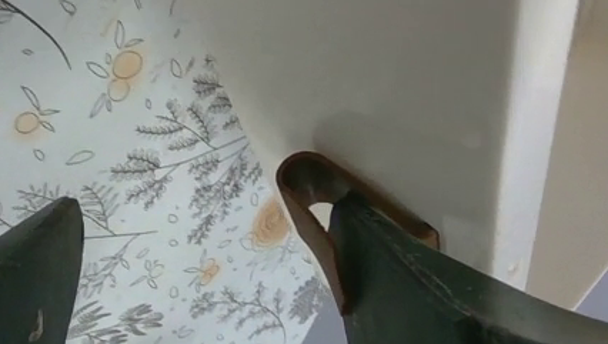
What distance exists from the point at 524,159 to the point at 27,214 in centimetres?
17.6

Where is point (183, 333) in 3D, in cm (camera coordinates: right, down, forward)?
(-6.6, 8.8, 33.7)

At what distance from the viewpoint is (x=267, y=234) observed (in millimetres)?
354

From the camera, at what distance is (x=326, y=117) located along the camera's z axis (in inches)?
5.31

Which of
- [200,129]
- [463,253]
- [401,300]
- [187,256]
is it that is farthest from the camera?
[187,256]

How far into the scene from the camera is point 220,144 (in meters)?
0.283

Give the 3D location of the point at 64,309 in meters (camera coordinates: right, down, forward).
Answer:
(-0.050, 0.029, 0.126)

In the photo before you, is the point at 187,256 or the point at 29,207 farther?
the point at 187,256

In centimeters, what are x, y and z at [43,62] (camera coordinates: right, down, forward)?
(-8.5, -3.6, 19.0)

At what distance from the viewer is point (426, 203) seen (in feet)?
0.414

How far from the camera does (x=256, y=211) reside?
334 millimetres

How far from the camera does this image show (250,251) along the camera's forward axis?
34.9cm

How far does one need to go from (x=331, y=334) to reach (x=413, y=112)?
451 millimetres

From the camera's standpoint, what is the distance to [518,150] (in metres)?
0.103

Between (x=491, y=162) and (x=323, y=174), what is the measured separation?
48 millimetres

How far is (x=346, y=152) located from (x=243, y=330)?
276 millimetres

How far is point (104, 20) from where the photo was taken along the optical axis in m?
0.201

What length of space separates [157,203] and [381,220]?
16.6cm

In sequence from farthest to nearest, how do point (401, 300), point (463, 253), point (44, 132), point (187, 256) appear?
point (187, 256) → point (44, 132) → point (463, 253) → point (401, 300)

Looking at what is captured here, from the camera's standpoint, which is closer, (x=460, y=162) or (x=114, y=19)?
(x=460, y=162)

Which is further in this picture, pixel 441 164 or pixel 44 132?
pixel 44 132

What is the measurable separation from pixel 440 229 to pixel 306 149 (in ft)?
0.123

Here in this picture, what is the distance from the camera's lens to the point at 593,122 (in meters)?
0.276
